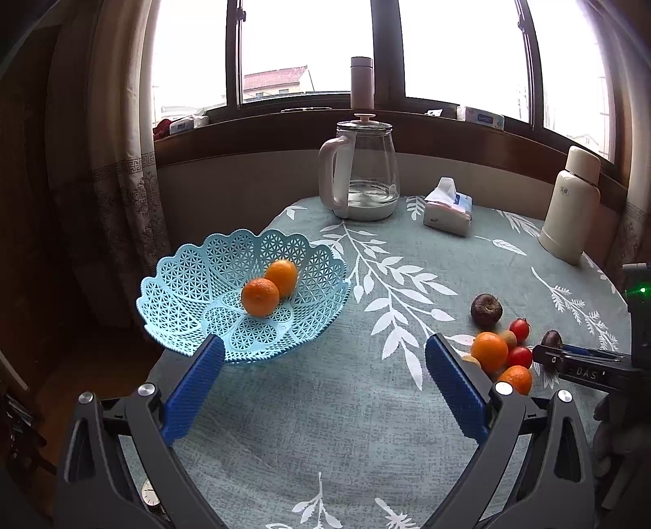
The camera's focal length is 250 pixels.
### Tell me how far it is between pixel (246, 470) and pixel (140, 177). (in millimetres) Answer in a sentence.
I'd say 904 millimeters.

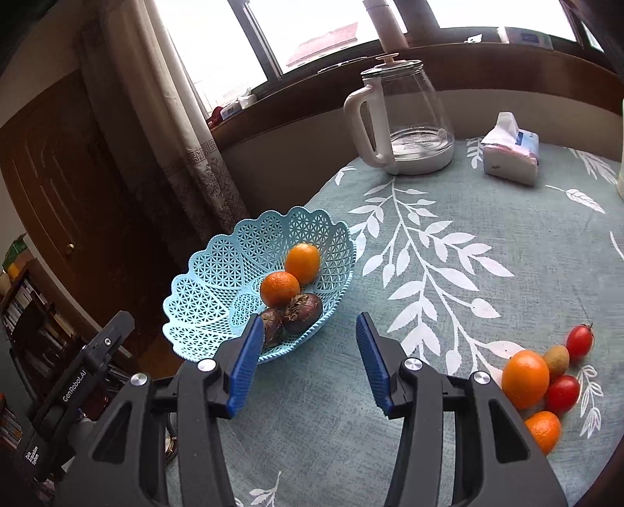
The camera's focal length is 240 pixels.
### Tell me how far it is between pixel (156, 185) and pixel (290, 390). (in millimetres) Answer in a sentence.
I'd say 1341 millimeters.

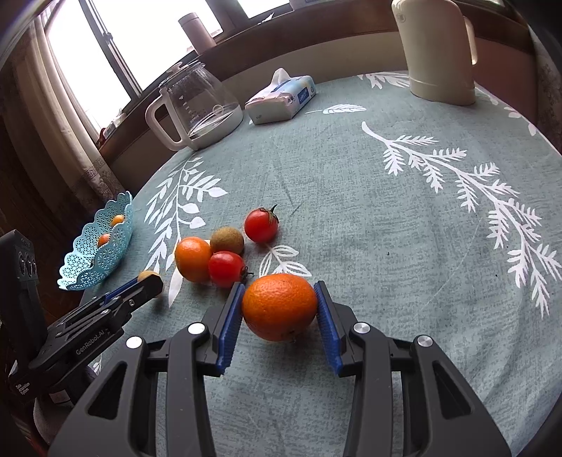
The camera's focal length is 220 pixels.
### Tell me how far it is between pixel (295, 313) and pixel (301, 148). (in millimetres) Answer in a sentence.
I'd say 210 millimeters.

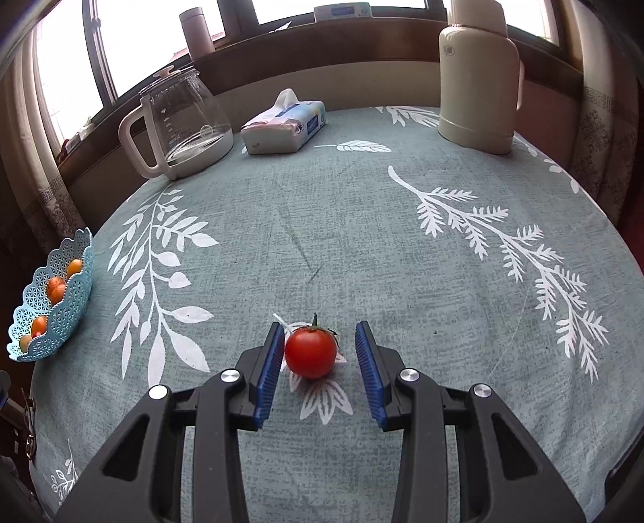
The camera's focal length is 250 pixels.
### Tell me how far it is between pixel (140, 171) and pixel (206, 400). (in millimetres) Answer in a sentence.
I'd say 434 millimeters.

